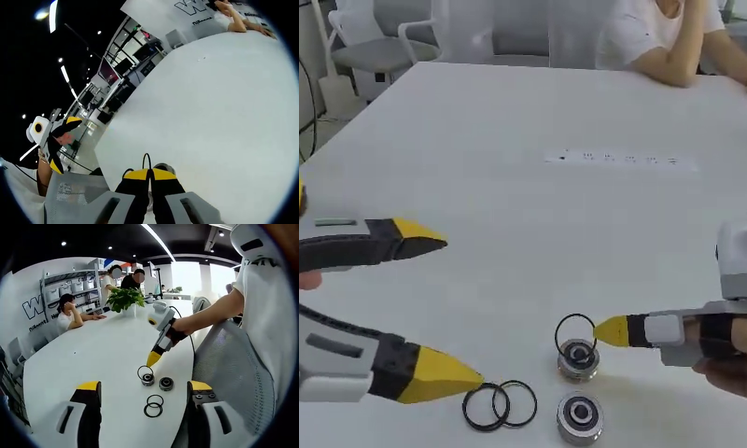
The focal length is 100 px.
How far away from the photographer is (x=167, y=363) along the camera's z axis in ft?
1.160

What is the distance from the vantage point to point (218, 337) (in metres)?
0.272

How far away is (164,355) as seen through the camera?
0.395 metres

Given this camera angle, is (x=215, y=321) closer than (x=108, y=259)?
Yes

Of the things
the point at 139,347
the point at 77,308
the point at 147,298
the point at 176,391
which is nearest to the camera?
the point at 176,391

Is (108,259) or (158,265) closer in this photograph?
(108,259)

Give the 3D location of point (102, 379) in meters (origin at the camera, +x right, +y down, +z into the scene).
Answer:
(-0.159, 0.149, 0.299)

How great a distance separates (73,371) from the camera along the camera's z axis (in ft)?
1.094

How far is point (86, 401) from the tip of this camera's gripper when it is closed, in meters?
0.080

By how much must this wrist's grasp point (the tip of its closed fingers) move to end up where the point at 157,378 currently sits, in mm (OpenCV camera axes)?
(28, 73, 181)

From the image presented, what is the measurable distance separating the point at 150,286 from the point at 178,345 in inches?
222.79

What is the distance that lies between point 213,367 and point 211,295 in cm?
577.2

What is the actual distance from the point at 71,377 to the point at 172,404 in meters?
0.394

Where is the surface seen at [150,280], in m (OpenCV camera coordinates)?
(0.173, -3.345, 5.066)

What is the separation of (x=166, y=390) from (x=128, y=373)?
5.77 inches

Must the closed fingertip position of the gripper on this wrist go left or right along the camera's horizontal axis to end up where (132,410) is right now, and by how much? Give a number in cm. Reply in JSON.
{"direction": "left", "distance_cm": 4.3}

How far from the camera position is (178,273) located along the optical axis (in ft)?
14.814

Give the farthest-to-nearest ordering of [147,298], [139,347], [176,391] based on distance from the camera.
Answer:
[147,298]
[139,347]
[176,391]

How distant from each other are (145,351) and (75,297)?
9.384 feet

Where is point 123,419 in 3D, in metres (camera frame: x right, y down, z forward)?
(-0.059, 0.204, 0.181)

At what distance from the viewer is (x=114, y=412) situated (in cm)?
19.6

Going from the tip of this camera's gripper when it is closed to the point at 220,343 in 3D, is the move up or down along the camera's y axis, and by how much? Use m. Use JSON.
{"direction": "up", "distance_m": 0.041}

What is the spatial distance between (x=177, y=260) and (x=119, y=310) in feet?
18.281

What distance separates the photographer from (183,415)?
175 millimetres

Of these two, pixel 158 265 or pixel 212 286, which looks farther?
pixel 158 265

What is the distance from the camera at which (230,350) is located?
0.192 meters

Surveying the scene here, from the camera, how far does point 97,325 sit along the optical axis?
2.802 feet
